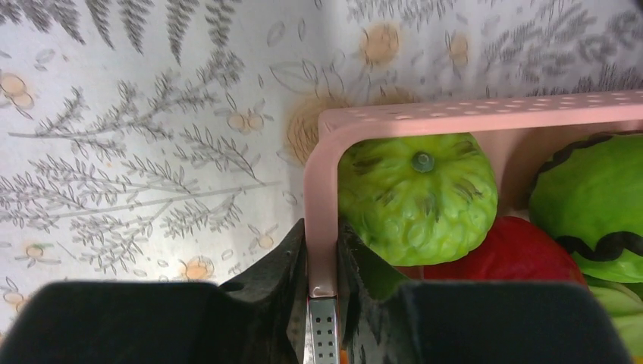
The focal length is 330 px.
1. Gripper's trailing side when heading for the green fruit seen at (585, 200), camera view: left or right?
Left
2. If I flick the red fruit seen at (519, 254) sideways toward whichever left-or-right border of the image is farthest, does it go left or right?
Left
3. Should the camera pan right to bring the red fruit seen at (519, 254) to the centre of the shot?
Yes
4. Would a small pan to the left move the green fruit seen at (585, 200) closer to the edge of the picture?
Yes
